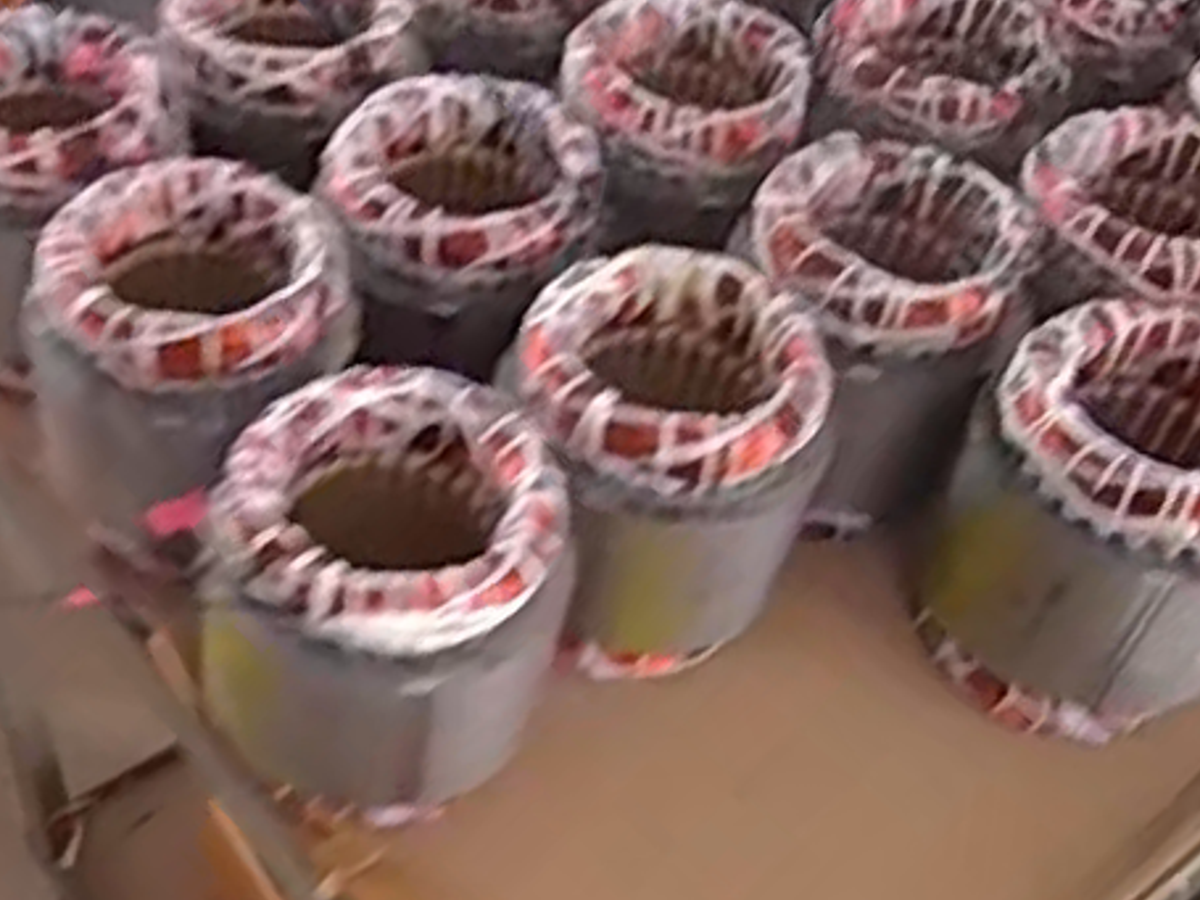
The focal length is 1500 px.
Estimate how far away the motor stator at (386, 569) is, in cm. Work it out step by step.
Edge pixels: (386, 365), (386, 827)
Physical span ≈ 19.6 cm
Apparent span = 827 - 365 = 462 px
Distance = focal length × physical span / apparent span = 1500 × 19.6 / 462 = 63.6 cm
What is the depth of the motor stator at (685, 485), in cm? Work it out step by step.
Edge pixels: (658, 244), (658, 678)
Physical span ≈ 20.4 cm
Apparent span = 678 - 244 = 434 px
Distance = focal length × physical span / apparent span = 1500 × 20.4 / 434 = 70.5 cm
